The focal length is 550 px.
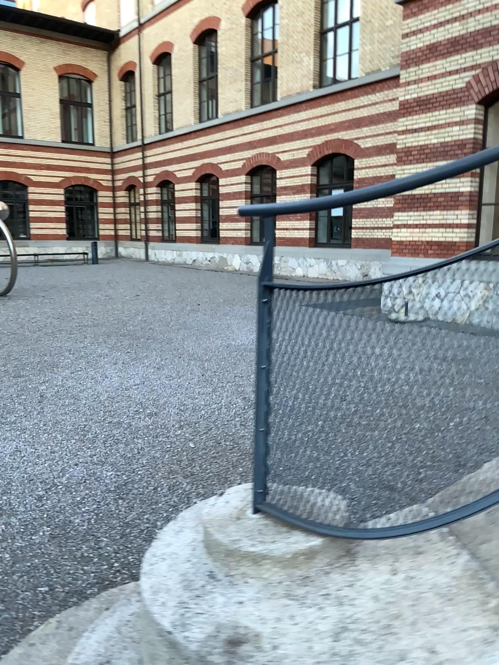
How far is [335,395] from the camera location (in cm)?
145

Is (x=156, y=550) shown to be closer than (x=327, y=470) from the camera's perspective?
No

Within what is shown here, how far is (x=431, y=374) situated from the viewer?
136cm

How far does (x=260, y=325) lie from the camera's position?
148 cm

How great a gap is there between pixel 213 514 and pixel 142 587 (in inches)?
10.8

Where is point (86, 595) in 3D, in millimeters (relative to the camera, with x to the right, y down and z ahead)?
(-714, 1184, 2430)

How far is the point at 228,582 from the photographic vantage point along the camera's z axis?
1.45 m

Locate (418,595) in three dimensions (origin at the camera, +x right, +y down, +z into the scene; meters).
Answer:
(0.41, 0.64, 1.32)

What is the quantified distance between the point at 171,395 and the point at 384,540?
11.7 ft

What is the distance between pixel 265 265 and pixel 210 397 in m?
3.46

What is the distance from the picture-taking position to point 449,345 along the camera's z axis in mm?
1344

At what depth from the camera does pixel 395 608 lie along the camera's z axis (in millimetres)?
1301

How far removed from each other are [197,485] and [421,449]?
220 cm

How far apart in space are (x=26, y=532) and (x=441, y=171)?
2.69 m

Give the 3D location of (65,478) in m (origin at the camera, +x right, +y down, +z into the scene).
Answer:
(-1.15, 0.96, 3.46)

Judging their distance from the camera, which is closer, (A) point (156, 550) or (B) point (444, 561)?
(B) point (444, 561)

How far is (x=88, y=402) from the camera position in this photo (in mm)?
4801

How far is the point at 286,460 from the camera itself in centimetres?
155

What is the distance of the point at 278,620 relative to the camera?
1312 mm

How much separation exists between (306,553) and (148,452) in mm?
2485
